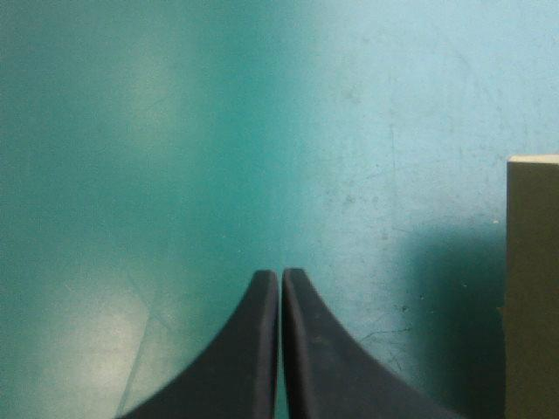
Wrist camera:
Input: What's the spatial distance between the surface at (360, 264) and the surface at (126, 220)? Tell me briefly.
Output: Going straight from the surface at (360, 264) to the surface at (126, 220) covers 164 millimetres.
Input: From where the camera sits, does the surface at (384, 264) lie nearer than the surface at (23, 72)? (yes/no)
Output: yes
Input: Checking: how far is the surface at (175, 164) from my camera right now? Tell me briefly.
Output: The range from the camera to the surface at (175, 164) is 312 millimetres.
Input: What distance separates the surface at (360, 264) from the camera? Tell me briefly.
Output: The surface at (360, 264) lies at roughly 285 millimetres from the camera.
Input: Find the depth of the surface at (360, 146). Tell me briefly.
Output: Along the camera's viewing axis, the surface at (360, 146) is 306 millimetres out.
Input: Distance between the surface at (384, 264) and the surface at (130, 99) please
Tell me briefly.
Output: Going straight from the surface at (384, 264) to the surface at (130, 99) covers 221 millimetres.
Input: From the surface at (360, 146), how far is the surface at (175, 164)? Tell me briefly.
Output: Measured in 3D, the distance from the surface at (360, 146) to the surface at (175, 164) is 133 millimetres.
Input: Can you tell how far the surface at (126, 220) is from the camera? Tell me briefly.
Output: The camera is separated from the surface at (126, 220) by 304 millimetres.
